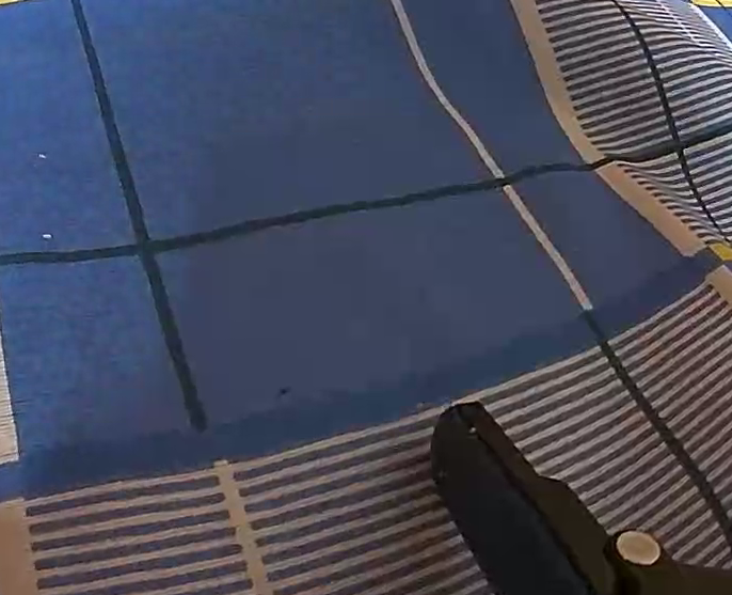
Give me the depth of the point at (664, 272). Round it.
About 0.16 m.
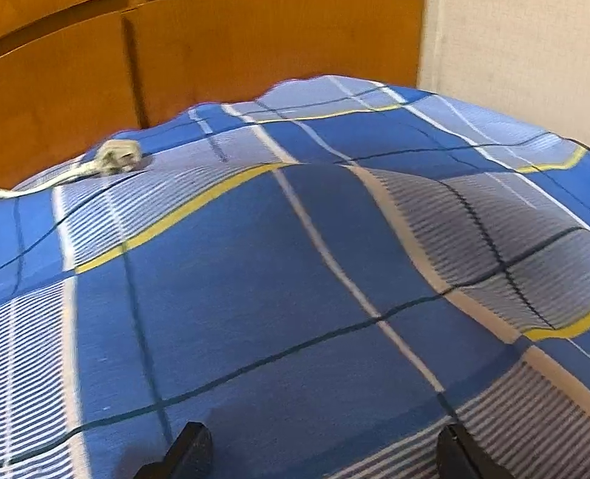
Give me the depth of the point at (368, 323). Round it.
About 0.15 m.
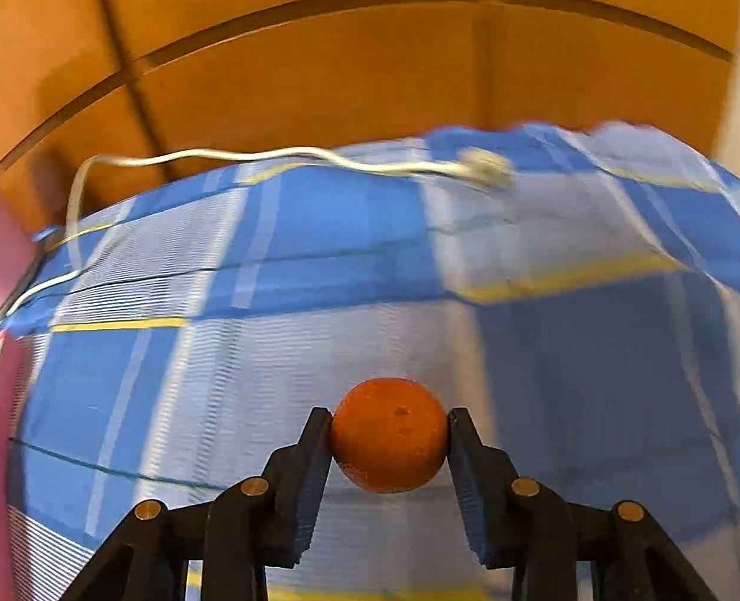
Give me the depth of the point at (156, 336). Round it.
About 0.22 m.
